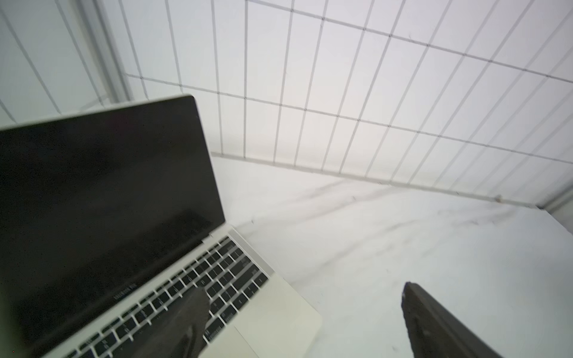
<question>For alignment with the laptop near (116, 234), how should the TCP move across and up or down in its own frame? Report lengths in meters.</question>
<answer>0.200 left; 0.065 down</answer>
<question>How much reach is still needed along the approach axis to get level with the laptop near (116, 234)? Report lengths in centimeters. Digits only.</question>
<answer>11.3</answer>
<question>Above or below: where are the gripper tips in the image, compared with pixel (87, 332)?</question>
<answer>above</answer>
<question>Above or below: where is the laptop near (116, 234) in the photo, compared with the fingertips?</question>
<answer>above</answer>
